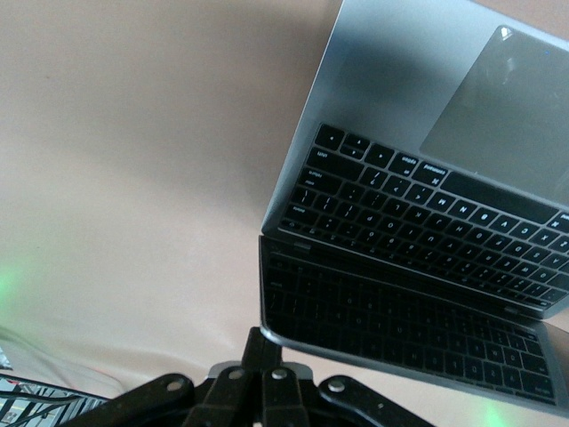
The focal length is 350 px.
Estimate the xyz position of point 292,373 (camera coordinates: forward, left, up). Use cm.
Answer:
(11.9, -0.2, -5.4)

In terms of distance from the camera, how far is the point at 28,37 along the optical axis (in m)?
0.224

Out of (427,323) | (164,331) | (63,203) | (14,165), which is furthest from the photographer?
(164,331)

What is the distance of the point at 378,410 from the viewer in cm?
9.7

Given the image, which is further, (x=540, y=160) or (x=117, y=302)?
(x=117, y=302)

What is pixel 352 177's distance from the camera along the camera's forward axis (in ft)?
0.855

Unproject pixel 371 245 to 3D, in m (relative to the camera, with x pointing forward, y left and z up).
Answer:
(0.304, -0.074, -0.025)

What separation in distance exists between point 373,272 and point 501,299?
0.449 ft

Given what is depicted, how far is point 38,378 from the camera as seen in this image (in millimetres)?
589

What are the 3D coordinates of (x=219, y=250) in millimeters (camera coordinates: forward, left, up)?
(334, 66, -32)

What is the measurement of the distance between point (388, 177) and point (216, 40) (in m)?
0.151

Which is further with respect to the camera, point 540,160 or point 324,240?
point 324,240

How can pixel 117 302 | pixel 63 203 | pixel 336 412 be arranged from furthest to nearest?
1. pixel 117 302
2. pixel 63 203
3. pixel 336 412

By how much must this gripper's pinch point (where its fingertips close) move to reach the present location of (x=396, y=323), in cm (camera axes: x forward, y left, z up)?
(8.7, -9.1, -1.5)

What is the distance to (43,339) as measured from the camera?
496mm

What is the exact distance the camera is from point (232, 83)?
9.02 inches

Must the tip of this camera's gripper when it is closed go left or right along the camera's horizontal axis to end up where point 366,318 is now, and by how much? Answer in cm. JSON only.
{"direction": "right", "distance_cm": 6.7}

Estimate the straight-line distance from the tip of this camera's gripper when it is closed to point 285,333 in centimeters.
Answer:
4.0

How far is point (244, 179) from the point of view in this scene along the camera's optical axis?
0.913 feet

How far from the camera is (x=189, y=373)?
0.511m

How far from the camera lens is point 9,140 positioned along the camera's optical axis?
278mm

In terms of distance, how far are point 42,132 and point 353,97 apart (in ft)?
0.791

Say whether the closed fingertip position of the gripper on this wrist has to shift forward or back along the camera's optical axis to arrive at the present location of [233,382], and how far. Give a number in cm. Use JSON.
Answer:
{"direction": "back", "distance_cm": 5.2}

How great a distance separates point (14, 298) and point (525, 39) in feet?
1.881

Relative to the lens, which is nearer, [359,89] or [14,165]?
[359,89]

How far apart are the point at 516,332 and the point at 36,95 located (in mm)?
430

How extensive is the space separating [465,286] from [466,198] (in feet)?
0.348
